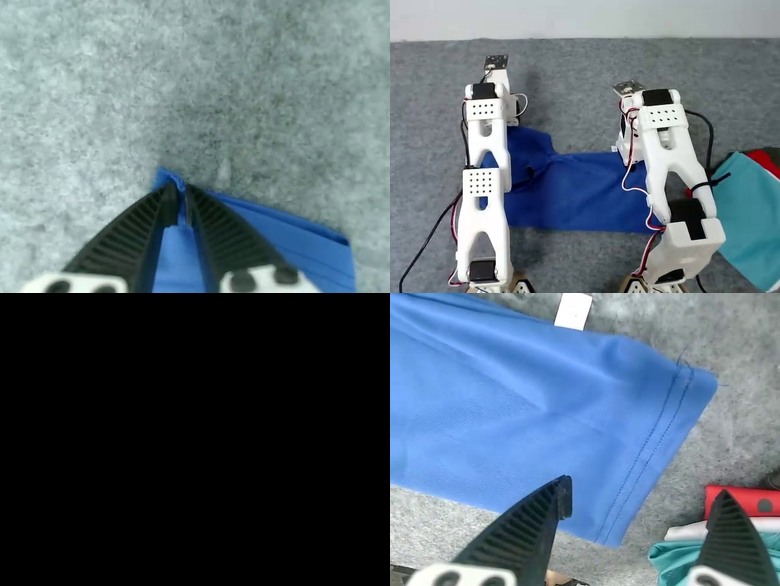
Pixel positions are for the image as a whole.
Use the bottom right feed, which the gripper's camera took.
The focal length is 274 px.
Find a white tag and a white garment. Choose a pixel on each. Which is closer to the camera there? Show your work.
White tag: pixel (572, 310), depth ≈ 14.0 cm
White garment: pixel (688, 531), depth ≈ 19.6 cm
Comparison: 14.0 < 19.6
Closer: white tag
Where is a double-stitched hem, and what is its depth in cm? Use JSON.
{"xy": [651, 445], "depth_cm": 17.9}
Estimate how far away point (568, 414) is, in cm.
16.8
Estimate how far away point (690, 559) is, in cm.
17.4
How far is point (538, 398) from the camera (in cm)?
16.1
